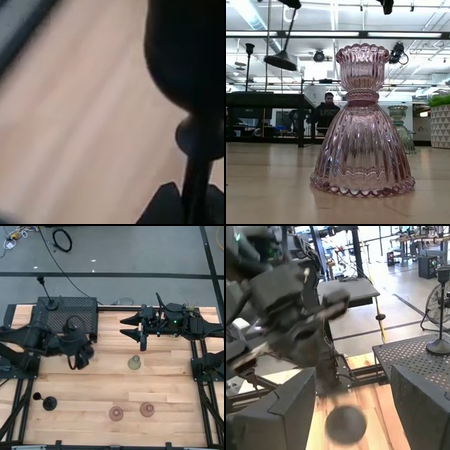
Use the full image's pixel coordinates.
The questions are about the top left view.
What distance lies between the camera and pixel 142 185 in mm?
424

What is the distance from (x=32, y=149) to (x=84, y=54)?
14.5cm

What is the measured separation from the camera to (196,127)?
8.7cm

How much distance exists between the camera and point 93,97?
50.1cm

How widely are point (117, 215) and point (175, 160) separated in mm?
85

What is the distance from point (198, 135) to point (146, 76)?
417 mm

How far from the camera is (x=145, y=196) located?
0.416 metres

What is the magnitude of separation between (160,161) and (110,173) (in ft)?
0.182

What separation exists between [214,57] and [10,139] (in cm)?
44.3

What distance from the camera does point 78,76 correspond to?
0.523m

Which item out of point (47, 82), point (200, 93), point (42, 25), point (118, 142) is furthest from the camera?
point (42, 25)

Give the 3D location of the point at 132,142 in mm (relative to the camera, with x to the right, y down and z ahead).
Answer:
(24, 35, 455)

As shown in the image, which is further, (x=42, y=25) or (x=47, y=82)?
(x=42, y=25)

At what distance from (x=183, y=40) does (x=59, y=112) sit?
1.412 feet

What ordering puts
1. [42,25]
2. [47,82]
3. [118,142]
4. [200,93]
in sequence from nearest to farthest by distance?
[200,93] → [118,142] → [47,82] → [42,25]

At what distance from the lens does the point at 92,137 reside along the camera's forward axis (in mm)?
469

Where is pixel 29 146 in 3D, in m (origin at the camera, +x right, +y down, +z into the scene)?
(-0.093, 0.041, 0.481)

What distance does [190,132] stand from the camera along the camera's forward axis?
3.50 inches

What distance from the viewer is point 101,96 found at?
50.0 centimetres

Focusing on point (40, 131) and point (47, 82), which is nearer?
point (40, 131)

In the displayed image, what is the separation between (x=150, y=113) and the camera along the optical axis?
0.470 m

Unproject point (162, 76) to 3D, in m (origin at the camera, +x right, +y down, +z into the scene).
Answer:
(0.011, -0.007, 0.083)
